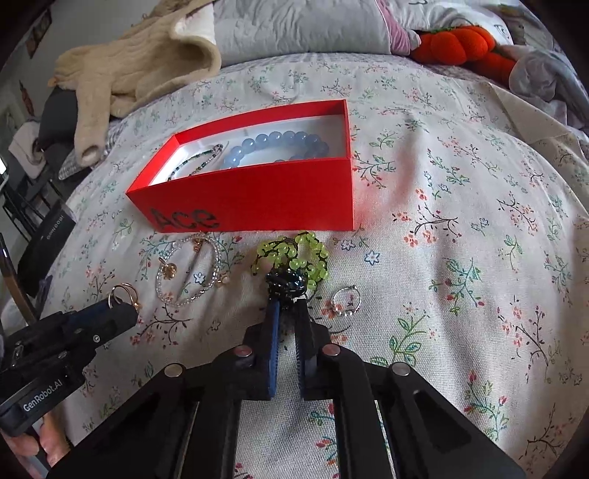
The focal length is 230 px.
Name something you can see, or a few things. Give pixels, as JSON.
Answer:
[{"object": "small silver ring", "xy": [346, 300]}]

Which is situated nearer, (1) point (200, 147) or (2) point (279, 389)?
(2) point (279, 389)

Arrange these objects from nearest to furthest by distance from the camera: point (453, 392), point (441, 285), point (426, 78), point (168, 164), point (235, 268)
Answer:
point (453, 392) < point (441, 285) < point (235, 268) < point (168, 164) < point (426, 78)

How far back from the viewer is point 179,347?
0.123 m

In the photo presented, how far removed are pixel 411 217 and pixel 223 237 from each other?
0.465ft

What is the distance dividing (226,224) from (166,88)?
0.605m

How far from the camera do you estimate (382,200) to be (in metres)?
0.156

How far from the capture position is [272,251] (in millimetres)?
142

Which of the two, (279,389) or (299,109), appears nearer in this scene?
(279,389)

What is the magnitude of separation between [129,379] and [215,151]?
0.204 m

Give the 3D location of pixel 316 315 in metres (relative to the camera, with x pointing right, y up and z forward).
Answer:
(0.016, -0.037, 0.121)

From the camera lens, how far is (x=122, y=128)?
0.518m

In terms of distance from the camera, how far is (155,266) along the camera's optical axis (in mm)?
174

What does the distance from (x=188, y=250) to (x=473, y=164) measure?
29.2 cm

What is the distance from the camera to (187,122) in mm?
390

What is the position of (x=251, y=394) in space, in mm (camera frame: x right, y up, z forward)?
(-12, -47, 61)

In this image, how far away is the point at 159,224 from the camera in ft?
0.609

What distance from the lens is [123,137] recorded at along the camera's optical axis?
0.500m
